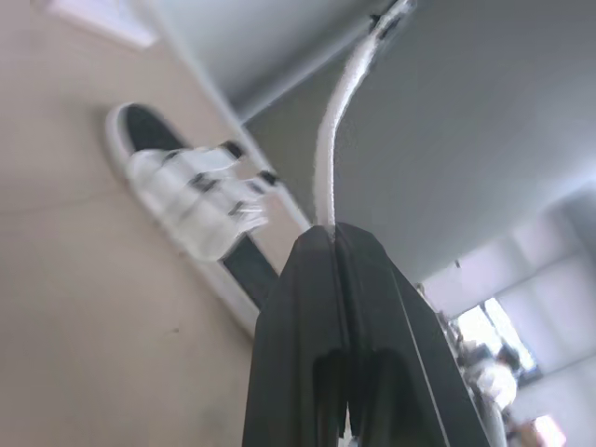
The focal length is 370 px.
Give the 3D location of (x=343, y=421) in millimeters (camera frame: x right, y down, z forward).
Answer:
(7, 35, 63)

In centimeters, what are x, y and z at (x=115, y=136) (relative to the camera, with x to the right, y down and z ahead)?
(-15.5, -7.0, 30.7)

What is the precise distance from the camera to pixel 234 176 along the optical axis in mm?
352

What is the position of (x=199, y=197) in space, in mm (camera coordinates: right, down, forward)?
(-85, -18, 314)

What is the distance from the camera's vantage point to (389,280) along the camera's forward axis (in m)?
0.068

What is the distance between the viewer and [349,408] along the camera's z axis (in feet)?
0.211

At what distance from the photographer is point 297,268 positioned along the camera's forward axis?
7.1cm

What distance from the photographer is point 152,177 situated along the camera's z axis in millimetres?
309

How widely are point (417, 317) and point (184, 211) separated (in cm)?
28.0

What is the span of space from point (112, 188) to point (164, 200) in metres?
0.046

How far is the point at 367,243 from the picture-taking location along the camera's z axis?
0.257 ft

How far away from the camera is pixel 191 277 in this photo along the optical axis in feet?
1.057

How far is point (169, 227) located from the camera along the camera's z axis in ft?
1.057

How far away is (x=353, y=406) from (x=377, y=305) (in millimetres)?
19

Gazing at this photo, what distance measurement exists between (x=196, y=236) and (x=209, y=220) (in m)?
0.019

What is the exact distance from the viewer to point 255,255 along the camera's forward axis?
39.5 centimetres
